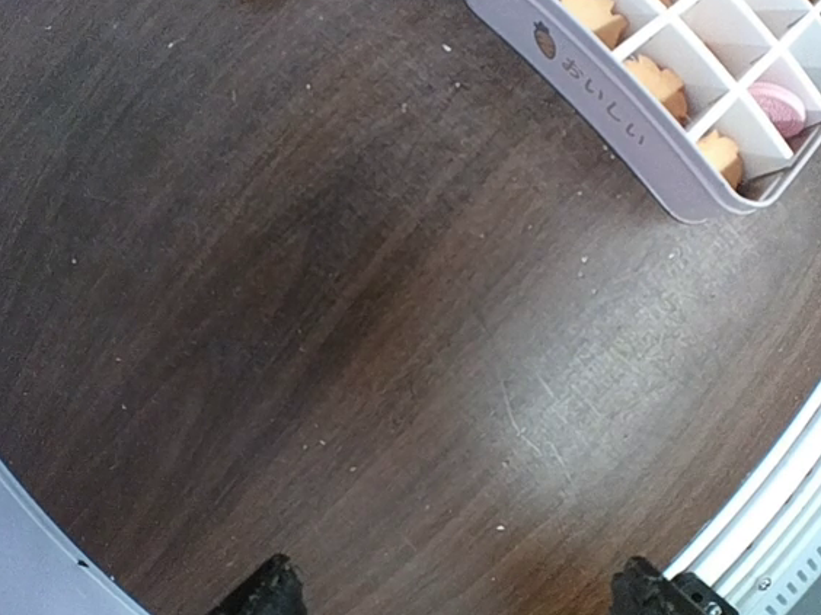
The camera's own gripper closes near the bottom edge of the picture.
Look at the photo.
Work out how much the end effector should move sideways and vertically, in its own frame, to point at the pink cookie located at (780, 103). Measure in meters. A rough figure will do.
Right: 0.16 m and up: 0.11 m.
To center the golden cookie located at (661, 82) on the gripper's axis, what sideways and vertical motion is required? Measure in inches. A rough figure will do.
Right: 4 in and up: 4 in.
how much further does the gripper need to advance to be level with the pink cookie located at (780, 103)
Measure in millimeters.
Around 154 mm.
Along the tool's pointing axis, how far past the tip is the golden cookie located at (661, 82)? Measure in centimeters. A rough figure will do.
Around 17 cm.
